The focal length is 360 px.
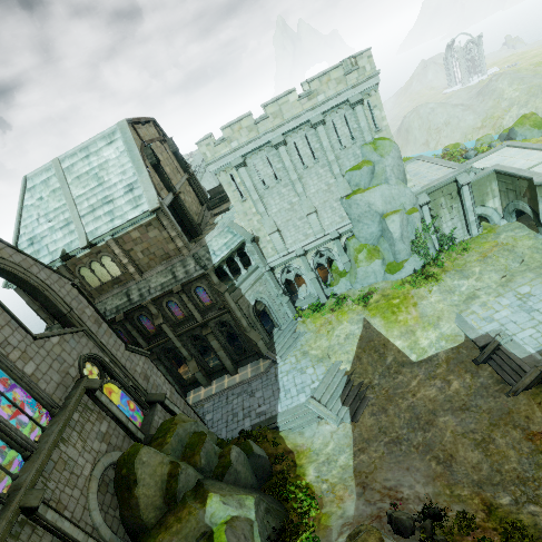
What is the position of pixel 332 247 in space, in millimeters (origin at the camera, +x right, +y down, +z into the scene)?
(5310, -1966, 30797)

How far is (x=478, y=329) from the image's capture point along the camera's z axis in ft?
73.5

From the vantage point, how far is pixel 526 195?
26944 mm

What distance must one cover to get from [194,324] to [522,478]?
22476 mm

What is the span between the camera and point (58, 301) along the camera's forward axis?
60.5ft

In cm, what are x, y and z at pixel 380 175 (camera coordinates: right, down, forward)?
(845, -733, 2780)

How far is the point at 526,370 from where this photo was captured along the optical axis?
1861cm

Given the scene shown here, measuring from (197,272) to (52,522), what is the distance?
17210mm

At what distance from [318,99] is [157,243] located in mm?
15720

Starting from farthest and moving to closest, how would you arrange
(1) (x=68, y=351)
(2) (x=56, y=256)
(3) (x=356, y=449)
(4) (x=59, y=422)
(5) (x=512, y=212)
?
(5) (x=512, y=212), (2) (x=56, y=256), (3) (x=356, y=449), (1) (x=68, y=351), (4) (x=59, y=422)

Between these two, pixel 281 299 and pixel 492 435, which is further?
pixel 281 299

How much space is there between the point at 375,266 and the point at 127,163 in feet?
67.8

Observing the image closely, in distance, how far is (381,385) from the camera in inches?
915

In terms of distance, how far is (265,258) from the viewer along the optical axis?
3061 centimetres

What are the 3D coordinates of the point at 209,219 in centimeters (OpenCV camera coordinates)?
(-581, -482, 3455)

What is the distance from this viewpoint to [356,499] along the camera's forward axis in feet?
55.6

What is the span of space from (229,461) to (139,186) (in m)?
19.3

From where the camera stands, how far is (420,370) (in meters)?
22.9

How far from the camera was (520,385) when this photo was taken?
1846 centimetres

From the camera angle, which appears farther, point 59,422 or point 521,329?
point 521,329

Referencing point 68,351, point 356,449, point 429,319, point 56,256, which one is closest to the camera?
point 68,351

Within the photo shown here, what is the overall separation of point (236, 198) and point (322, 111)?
9.00 metres

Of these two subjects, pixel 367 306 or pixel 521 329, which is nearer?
pixel 521 329
